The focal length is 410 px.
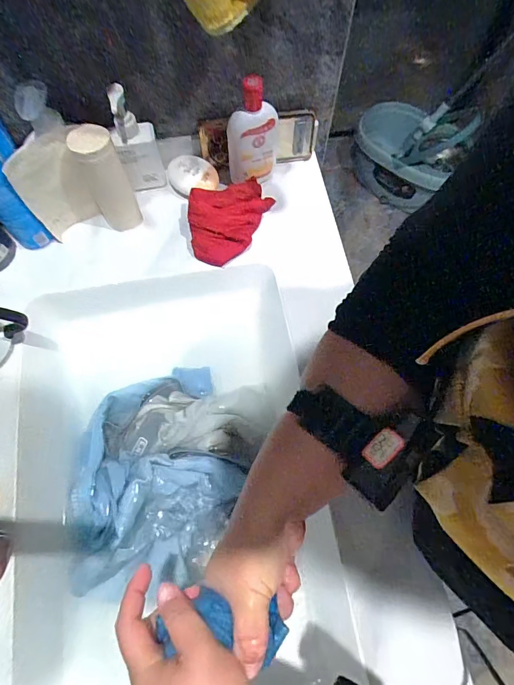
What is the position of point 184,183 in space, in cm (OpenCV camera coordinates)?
(-10.3, -22.5, 57.5)

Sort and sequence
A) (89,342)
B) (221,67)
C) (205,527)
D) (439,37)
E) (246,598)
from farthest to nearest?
(439,37)
(89,342)
(205,527)
(221,67)
(246,598)

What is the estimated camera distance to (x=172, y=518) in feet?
1.722

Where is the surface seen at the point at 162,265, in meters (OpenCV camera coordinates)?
(-0.131, -0.107, 0.566)

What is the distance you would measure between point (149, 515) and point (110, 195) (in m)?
0.414

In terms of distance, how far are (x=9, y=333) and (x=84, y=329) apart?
106 millimetres

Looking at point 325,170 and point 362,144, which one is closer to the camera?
point 362,144

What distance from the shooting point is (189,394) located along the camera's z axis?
57.4cm

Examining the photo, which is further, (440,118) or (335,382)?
(440,118)

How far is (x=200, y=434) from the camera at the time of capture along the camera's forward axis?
1.789 ft

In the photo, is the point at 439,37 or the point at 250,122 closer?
the point at 250,122

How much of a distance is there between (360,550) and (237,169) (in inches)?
20.05

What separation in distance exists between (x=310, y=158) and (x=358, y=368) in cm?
43.6

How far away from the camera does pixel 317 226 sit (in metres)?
0.593

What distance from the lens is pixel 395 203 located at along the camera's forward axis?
1522 mm

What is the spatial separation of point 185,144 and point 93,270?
221mm

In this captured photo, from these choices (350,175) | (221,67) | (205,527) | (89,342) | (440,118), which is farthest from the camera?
(350,175)

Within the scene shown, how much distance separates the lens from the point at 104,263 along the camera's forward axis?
570 millimetres

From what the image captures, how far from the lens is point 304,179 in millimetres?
627

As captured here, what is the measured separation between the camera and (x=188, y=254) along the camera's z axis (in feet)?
1.870

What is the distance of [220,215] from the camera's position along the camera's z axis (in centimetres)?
53.7

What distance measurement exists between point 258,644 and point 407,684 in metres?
0.229

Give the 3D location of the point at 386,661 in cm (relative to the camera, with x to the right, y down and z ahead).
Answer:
(12.8, 31.6, 40.2)
